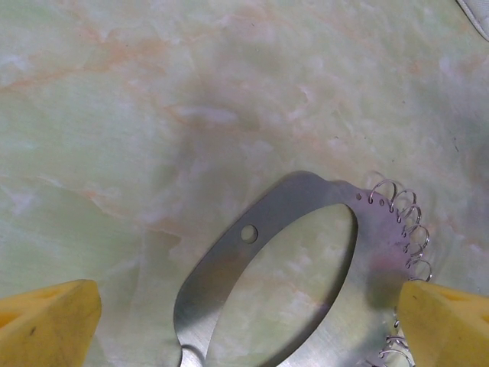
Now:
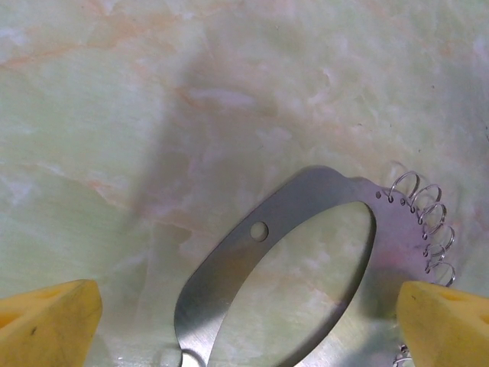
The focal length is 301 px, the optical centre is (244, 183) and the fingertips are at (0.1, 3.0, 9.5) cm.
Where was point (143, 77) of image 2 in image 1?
[135, 97]
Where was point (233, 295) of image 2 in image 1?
[227, 294]
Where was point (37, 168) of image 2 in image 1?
[38, 180]
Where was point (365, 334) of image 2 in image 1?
[351, 331]
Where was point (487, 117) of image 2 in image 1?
[455, 129]
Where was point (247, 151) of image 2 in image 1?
[231, 162]
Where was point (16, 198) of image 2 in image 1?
[17, 208]
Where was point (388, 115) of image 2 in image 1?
[362, 128]
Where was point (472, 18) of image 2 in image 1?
[437, 40]
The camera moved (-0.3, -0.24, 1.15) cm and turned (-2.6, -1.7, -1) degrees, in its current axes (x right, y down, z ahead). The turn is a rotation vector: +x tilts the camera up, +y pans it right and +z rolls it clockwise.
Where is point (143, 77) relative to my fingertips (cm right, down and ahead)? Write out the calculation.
Same point in image 1: (135, 97)
Lens distortion: small
With the camera's turn undone = (135, 97) rotated by (2.6, 1.7, 1) degrees = (145, 81)
Disparity in y = 81 - 77 = 4 px, too small to triangulate
Depth ≈ 12.2 cm
Right of the camera = (x - centre x) * depth / focal length = (143 - 244) * 12.2 / 301 = -4.1 cm
Down from the camera = (y - centre y) * depth / focal length = (77 - 183) * 12.2 / 301 = -4.3 cm
Offset = (right, down, depth) - fingertips = (-4.1, -4.3, 12.2) - (0.1, 3.0, 9.5) = (-4.2, -7.3, 2.7) cm
Would the fingertips close on that exact spot? no
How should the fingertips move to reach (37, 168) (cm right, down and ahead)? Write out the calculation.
Same point in image 1: (38, 180)
Lens distortion: small, but the parallax is too slight for a reliable depth
Depth ≈ 10.5 cm
Right of the camera = (x - centre x) * depth / focal length = (37 - 244) * 10.5 / 301 = -7.2 cm
Down from the camera = (y - centre y) * depth / focal length = (168 - 183) * 10.5 / 301 = -0.5 cm
Offset = (right, down, depth) - fingertips = (-7.2, -0.5, 10.5) - (0.1, 3.0, 9.5) = (-7.3, -3.5, 1.0) cm
Would the fingertips close on that exact spot? no
